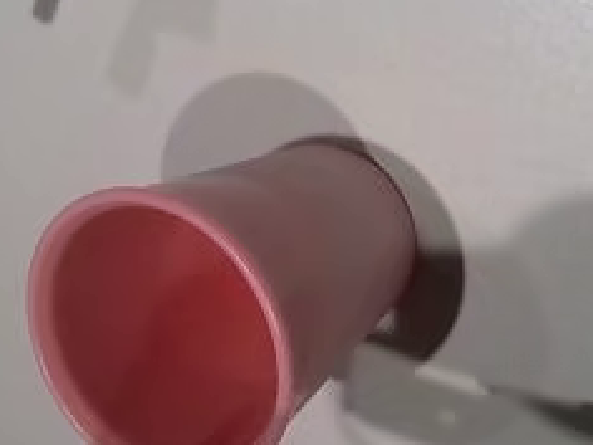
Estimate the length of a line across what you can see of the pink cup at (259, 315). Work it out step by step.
Real size: about 9.2 cm
Opposite edges: (41, 367), (405, 281)
Size in the image = sqrt((405 - 41)^2 + (367 - 281)^2) = 374 px
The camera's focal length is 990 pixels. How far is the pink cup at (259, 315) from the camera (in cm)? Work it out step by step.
Distance = focal length * real size / size in the image = 990 * 9.2 / 374 = 24.4 cm
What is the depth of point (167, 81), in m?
0.284
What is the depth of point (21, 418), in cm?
37.5
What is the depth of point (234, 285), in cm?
26.9
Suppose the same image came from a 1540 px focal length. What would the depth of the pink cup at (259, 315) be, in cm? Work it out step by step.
Distance = focal length * real size / size in the image = 1540 * 9.2 / 374 = 37.9 cm
